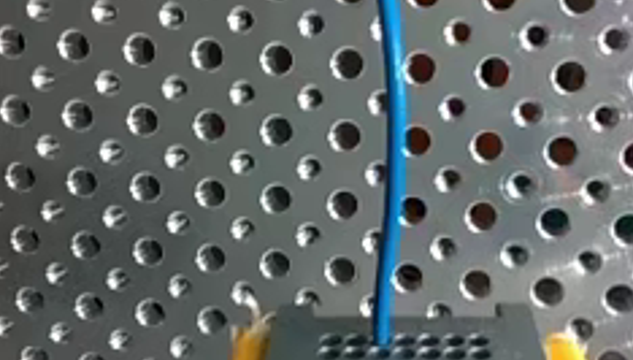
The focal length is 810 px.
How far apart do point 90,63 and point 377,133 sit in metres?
0.086

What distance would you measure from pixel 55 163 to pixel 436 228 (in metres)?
0.117

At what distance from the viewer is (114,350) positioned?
10.39 inches

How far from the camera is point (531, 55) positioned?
0.705 ft

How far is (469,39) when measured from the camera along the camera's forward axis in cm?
21.8

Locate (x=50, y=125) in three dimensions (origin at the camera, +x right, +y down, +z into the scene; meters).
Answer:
(-0.079, -0.016, 0.253)

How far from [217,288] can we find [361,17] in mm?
92

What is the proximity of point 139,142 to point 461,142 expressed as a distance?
95 mm

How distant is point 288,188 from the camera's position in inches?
9.39

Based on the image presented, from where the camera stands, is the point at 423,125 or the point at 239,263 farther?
the point at 239,263

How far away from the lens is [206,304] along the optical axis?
0.253m

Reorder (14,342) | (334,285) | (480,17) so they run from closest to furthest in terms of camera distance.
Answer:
(480,17), (334,285), (14,342)

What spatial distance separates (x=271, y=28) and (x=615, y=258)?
0.115 m

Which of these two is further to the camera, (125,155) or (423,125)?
(125,155)

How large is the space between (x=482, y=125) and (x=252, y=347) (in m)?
0.109

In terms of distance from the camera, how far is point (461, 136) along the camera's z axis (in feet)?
0.733

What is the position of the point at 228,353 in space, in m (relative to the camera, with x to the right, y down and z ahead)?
(-0.027, 0.054, 0.255)

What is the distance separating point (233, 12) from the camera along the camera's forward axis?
233mm

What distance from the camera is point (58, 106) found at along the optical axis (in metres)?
0.252

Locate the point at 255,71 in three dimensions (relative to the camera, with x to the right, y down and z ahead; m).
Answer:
(-0.017, -0.030, 0.234)

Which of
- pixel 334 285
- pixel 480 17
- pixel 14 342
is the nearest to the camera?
pixel 480 17

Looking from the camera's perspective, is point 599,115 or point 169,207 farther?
point 169,207

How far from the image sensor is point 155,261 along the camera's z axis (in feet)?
0.842
